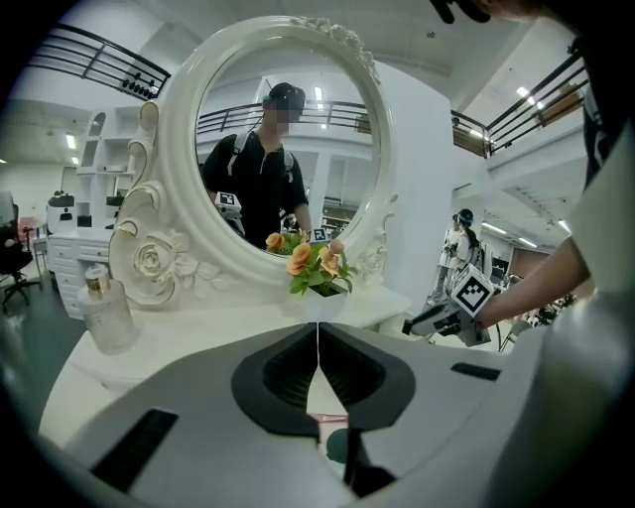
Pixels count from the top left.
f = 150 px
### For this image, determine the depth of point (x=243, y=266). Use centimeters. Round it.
Roughly 23 cm

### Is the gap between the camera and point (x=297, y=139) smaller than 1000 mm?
No

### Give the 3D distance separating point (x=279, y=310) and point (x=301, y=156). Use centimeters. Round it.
Roughly 308 cm

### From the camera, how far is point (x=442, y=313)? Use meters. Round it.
Roughly 0.26 m

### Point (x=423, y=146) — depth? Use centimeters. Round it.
Roughly 53 cm

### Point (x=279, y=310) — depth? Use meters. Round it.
Roughly 0.29 m

